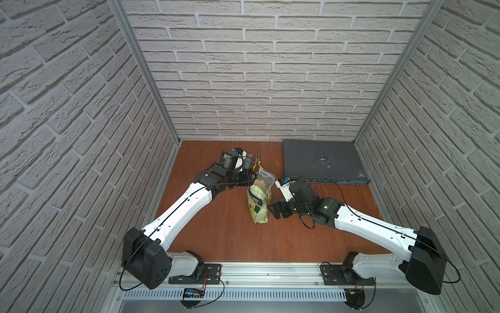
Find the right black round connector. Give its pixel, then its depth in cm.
(355, 299), 72.1 cm
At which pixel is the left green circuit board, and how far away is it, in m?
(187, 293), 0.738 m
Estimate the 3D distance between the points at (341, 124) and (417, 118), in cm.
41.4
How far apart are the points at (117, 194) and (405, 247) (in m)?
0.944
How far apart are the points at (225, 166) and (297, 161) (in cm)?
59.0
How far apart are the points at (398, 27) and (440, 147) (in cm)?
51.2
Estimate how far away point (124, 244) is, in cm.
41.3
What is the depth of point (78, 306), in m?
0.591
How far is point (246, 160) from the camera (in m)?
1.112
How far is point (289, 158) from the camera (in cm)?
110.1
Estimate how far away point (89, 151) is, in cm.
61.1
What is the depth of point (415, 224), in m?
0.804
